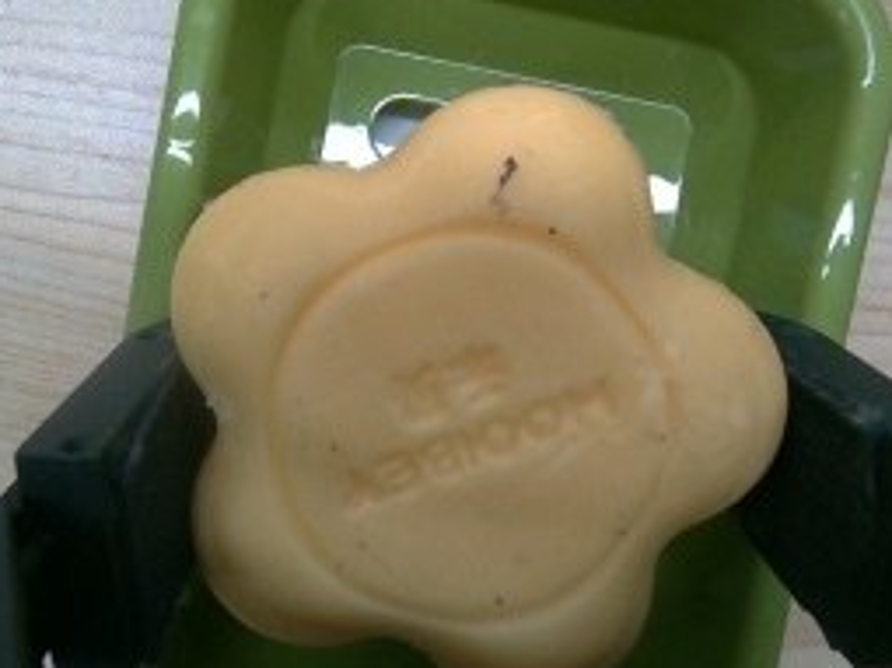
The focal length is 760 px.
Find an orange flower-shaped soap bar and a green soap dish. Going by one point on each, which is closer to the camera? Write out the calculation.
Orange flower-shaped soap bar: pixel (491, 386), depth ~ 6.7 cm
Green soap dish: pixel (704, 22), depth ~ 11.5 cm
Depths: 6.7 < 11.5
Closer: orange flower-shaped soap bar
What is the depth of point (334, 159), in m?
0.12
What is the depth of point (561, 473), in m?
0.07
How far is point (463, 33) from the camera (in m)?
0.12
